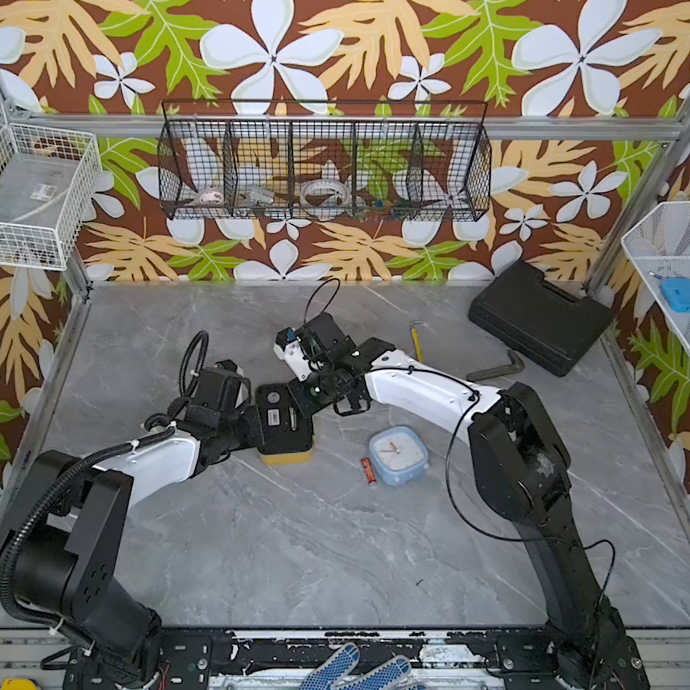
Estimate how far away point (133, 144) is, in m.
0.990
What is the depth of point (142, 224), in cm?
114.4
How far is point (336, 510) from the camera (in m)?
0.901
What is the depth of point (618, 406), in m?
1.039
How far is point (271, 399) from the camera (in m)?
0.999
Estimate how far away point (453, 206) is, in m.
1.106
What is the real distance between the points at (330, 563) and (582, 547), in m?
0.378
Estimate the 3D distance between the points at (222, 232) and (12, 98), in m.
0.442
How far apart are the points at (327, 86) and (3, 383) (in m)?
0.775
